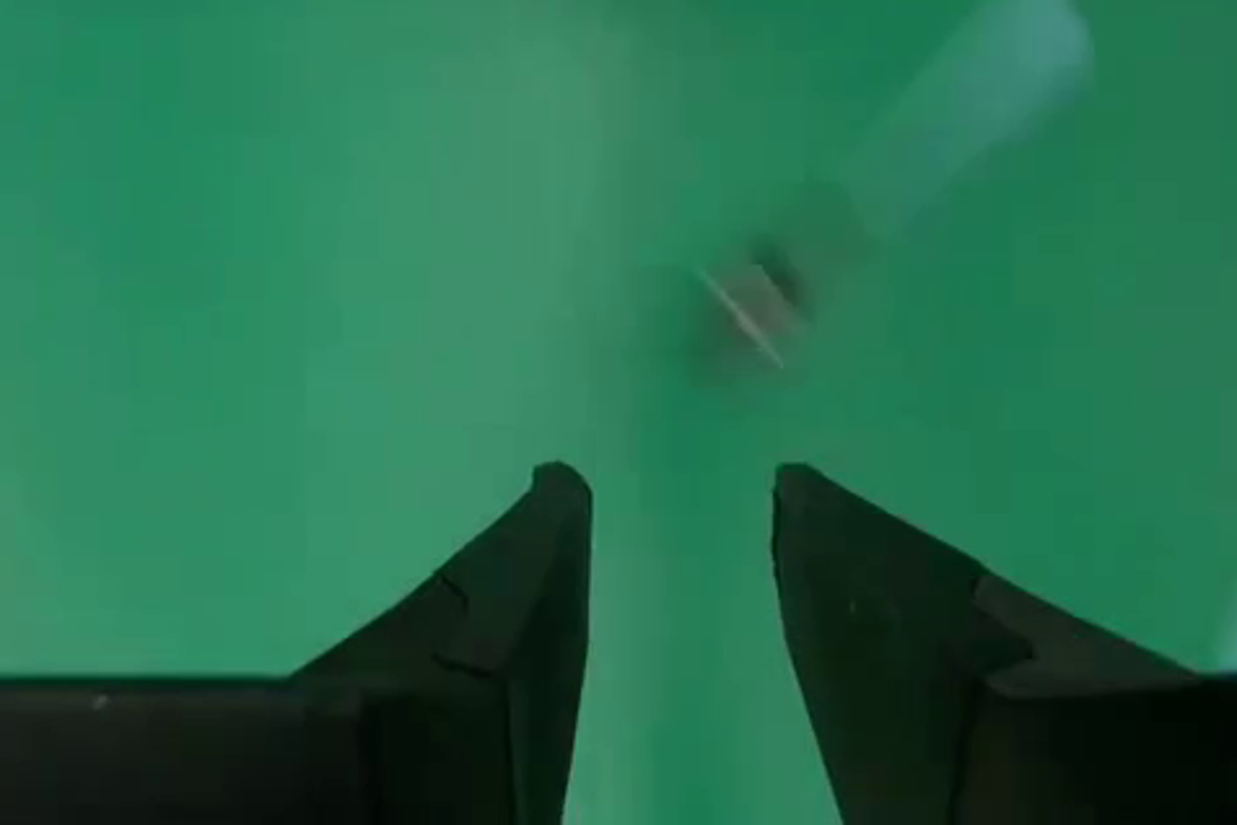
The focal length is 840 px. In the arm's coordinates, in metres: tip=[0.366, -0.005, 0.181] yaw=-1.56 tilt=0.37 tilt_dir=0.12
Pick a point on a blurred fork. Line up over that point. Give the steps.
Blurred fork: pixel (870, 190)
Going straight down, the gripper lands at: (656, 430)
Error right in the picture ≈ 0.073 m
Error up in the picture ≈ 0.081 m
Picture right, in the arm's axes = (cos(yaw), sin(yaw)) = (cos(-1.56), sin(-1.56)) = (0.011, -1.000)
Picture up, in the arm's axes = (-sin(yaw), cos(yaw)) = (1.000, 0.011)
Move = error right × picture right + error up × picture up = 0.073 × (0.011, -1.000) + 0.081 × (1.000, 0.011) = (0.082, -0.072) m
Goal = tip + move = (0.366, -0.005) + (0.082, -0.072) = (0.448, -0.077) m
Length of the move = √(0.082² + (-0.072)²) = 0.109 m
Lined up before moving (within 0.02 m)? 0.109 ≥ 0.02, so no
